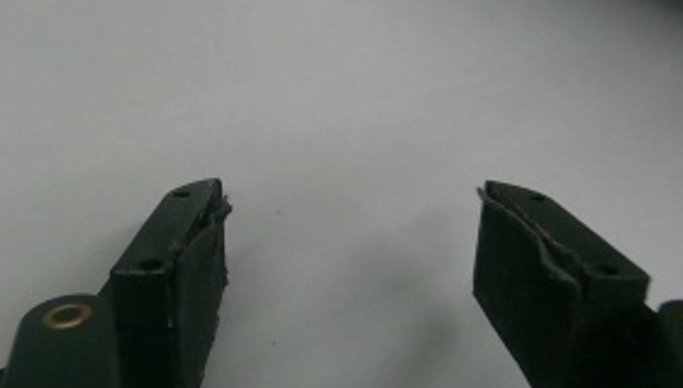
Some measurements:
Is the spot at [162, 108] nearer the camera than the spot at [601, 316], or is it the reverse? Format: JSON
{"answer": "spot at [601, 316]"}
Camera-to-spot at [147, 167] range? In mm, please. Format: JSON
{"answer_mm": 116}
At what distance from the camera does the spot at [367, 174] appear? In mm, please. Format: JSON
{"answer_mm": 128}
The spot at [428, 364]: less than 70mm from camera? Format: JSON
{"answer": false}
Tell me the distance from the camera to the spot at [330, 235]. In mm, please. Format: JSON
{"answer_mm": 118}
Would the spot at [171, 162] be more than 70mm from the camera in this shot? Format: JSON
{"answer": true}
